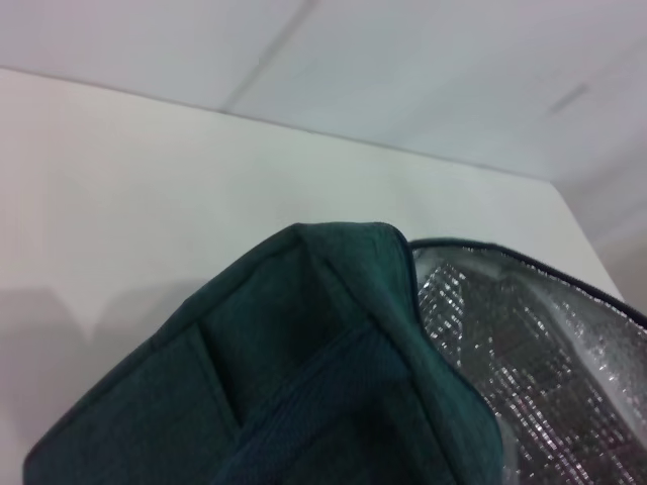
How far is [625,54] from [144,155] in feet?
1.609

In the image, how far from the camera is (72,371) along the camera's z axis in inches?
11.61

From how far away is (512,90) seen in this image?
0.601m

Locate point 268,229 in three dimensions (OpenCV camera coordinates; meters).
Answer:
(-0.035, -0.011, 0.442)

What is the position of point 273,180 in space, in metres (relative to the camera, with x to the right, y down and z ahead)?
(-0.033, -0.050, 0.473)

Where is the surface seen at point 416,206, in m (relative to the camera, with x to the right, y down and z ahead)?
(0.097, -0.038, 0.601)

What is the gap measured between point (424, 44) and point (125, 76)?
0.226 m

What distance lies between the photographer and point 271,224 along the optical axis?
1.463 feet

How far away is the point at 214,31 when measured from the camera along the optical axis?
1.273 feet

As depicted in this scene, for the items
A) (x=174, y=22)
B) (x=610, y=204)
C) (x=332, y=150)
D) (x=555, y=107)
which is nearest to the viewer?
(x=174, y=22)

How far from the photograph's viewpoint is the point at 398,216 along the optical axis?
0.569 meters

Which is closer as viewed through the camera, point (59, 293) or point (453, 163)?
point (59, 293)

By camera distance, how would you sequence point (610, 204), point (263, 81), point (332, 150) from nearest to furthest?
point (263, 81) < point (332, 150) < point (610, 204)

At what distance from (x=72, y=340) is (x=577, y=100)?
1.921 ft

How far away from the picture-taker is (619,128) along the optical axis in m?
0.799

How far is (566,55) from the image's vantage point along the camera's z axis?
0.576 meters

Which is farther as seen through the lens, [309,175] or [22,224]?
[309,175]

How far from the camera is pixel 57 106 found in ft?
1.218

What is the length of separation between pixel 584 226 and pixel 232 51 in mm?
990

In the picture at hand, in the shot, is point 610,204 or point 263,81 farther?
point 610,204

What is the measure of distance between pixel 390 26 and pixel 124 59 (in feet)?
0.615

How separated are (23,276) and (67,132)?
0.103 m

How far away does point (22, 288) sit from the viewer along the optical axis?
0.984ft
